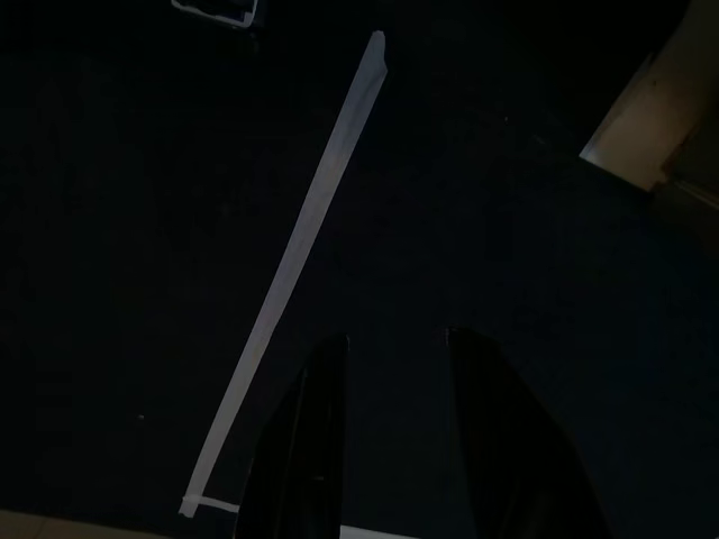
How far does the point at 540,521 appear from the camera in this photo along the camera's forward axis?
61mm

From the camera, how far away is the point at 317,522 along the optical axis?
0.060 meters

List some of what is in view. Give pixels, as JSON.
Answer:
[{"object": "white strip", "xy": [293, 282]}]
